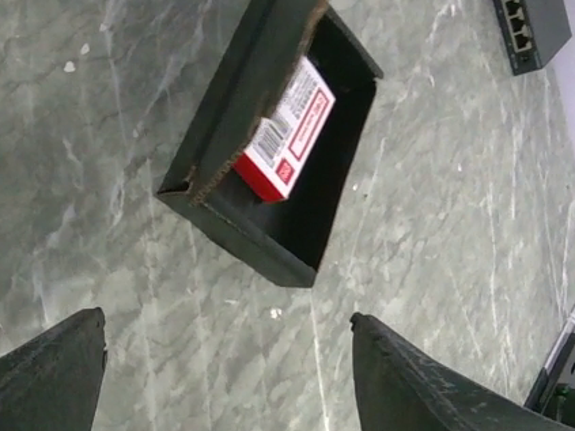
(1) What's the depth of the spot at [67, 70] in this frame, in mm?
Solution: approximately 220 mm
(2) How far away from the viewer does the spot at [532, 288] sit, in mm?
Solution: approximately 532 mm
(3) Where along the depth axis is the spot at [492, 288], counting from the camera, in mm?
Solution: approximately 473 mm
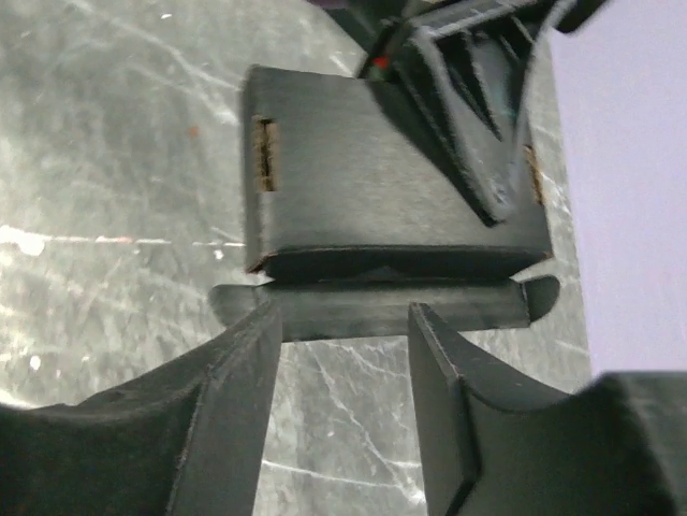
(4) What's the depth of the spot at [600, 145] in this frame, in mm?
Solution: approximately 568 mm
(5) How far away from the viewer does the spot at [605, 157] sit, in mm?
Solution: approximately 561 mm
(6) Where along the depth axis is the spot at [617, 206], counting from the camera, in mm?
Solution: approximately 547 mm
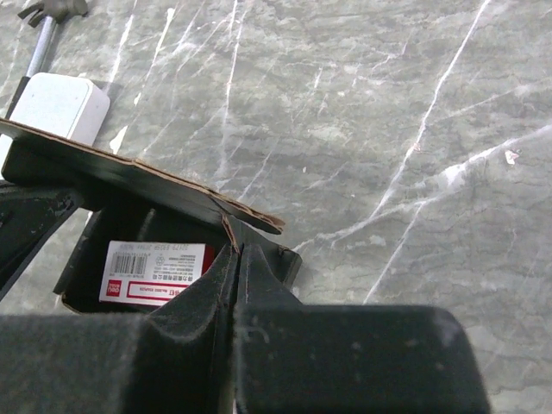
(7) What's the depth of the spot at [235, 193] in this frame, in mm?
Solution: approximately 245 mm
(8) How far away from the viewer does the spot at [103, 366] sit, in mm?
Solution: approximately 30 mm
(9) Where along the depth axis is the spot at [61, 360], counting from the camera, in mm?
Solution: approximately 30 mm
